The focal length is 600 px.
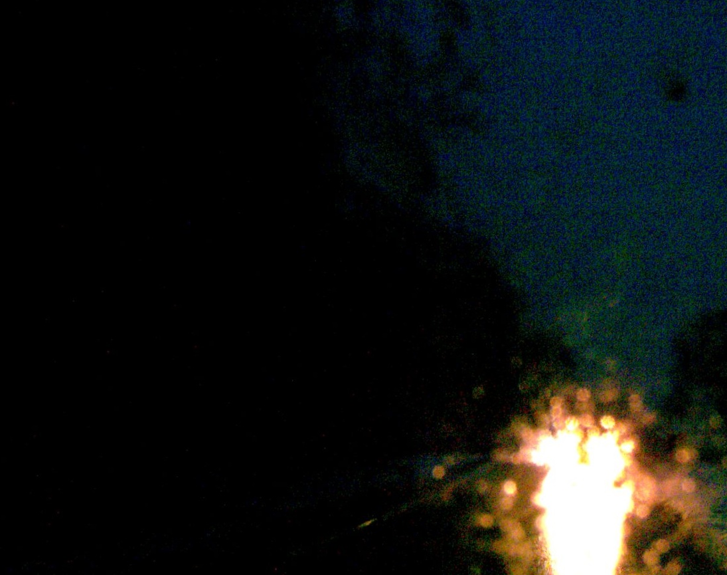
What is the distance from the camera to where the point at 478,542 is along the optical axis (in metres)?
8.67

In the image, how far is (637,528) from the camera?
342 inches

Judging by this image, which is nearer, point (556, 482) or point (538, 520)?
point (538, 520)

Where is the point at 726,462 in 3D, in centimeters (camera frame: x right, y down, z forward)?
(1471, 662, 2146)

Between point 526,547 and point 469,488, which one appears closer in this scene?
point 526,547

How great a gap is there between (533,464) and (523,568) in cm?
1998

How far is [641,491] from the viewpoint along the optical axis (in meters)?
13.5

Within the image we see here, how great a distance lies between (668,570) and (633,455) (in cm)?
2464

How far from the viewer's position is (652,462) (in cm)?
2262

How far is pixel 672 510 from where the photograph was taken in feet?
32.6

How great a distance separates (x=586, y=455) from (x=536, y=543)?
1135 centimetres

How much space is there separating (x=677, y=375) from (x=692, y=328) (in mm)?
4092

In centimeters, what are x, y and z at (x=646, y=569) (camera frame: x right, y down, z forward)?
(327, 318, 609)

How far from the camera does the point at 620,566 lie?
637cm

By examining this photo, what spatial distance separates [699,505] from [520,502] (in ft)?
14.6

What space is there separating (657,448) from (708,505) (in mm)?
25757

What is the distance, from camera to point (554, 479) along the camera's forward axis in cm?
1770

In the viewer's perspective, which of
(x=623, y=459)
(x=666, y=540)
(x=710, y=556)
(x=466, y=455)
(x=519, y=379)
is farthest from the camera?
(x=519, y=379)

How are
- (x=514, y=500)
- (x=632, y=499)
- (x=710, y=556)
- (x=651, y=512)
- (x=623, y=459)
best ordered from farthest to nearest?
1. (x=623, y=459)
2. (x=514, y=500)
3. (x=632, y=499)
4. (x=651, y=512)
5. (x=710, y=556)

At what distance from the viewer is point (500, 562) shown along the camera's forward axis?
725 centimetres

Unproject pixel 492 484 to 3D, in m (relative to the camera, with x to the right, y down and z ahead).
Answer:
(3.84, 5.77, 17.31)

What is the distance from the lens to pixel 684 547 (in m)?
7.05

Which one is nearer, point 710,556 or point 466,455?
point 710,556
